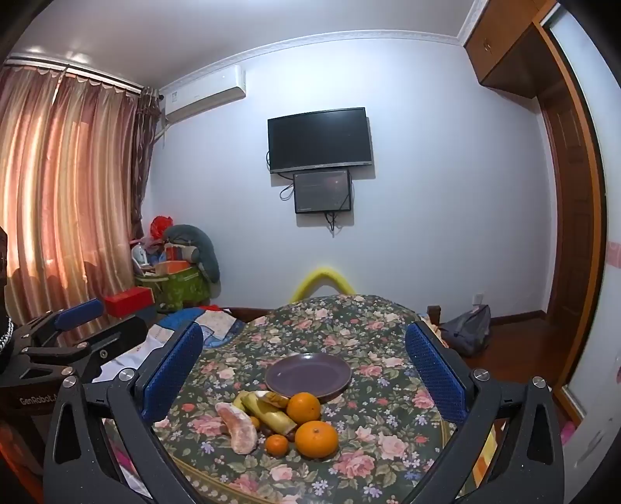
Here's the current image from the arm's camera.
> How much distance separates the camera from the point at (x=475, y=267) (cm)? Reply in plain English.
The range from the camera to the point at (x=475, y=267) is 150.0 centimetres.
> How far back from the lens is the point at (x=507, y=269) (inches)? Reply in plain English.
In camera coordinates, the point at (x=507, y=269) has a depth of 56.3 inches.
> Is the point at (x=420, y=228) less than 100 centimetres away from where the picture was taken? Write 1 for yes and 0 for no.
0
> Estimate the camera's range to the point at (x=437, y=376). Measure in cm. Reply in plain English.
The camera is separated from the point at (x=437, y=376) by 7.7 centimetres.
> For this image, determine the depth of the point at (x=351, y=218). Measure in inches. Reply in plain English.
Relative to the camera, the point at (x=351, y=218) sits at a depth of 65.1 inches.
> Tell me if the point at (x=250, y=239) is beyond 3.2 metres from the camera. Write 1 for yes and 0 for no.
0
